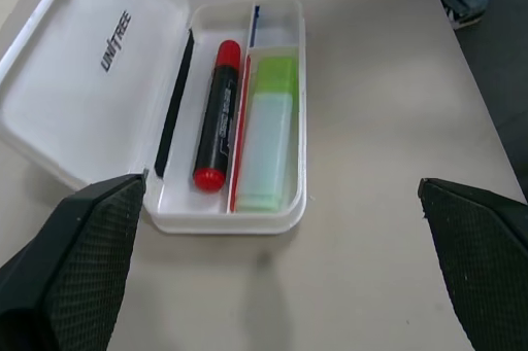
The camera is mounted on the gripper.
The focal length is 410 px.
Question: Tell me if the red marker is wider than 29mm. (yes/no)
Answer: No

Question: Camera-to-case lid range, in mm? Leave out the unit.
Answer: 182

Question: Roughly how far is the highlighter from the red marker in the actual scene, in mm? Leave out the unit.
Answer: 33

